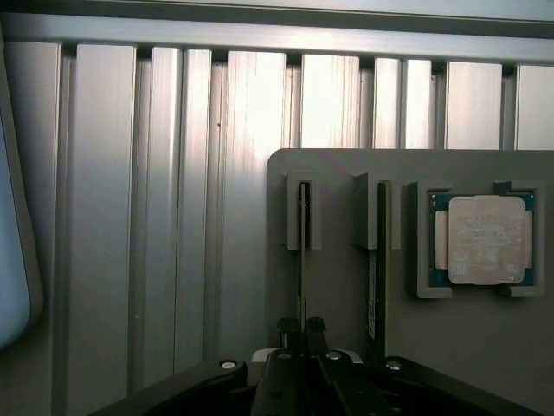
Prompt: Now find how far the square silver processor at <483, 238> is from the larger dark card at <378, 259>. In centimetres, please.
Response: 5 cm.

Prompt: Now find how far the grey holder at <338, 285> is from point <40, 264>. In centimetres, please.
Response: 15 cm.

Prompt: Now find how far point <102, 220> is from point <225, 146>. In centimetres, please.
Response: 7 cm.

Prompt: Now find how far point <71, 113> is from point <84, 182>. In centimetres, please.
Response: 4 cm.

Prompt: Now find how far point <517, 364> is from point <110, 385>. In centimetres, please.
Response: 21 cm.

Prompt: If I'm looking through this camera, how far away is the square silver processor at <483, 238>, in centimetres?
Response: 16 cm.

Prompt: How far from the camera would you say the grey holder at <338, 285> is, in centimetres?
Response: 18 cm.

Prompt: Work out how far the larger dark card at <378, 259> is from the camera's viewpoint. In centimetres, please.
Response: 16 cm.

